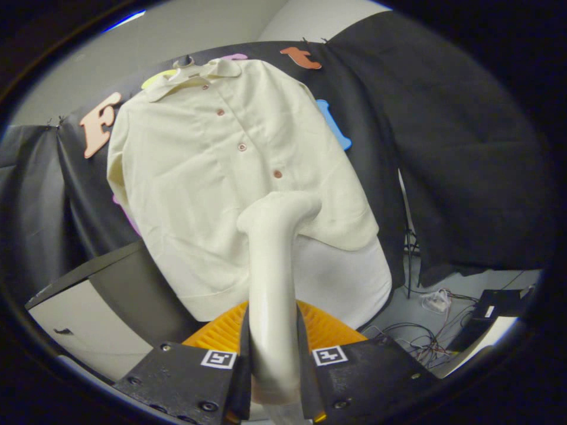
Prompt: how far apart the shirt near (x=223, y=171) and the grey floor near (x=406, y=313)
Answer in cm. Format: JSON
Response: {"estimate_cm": 153.2}

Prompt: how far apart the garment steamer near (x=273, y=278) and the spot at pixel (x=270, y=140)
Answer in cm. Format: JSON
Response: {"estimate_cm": 29.2}

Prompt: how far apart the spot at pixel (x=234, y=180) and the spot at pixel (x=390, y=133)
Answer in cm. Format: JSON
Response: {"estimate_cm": 84.2}

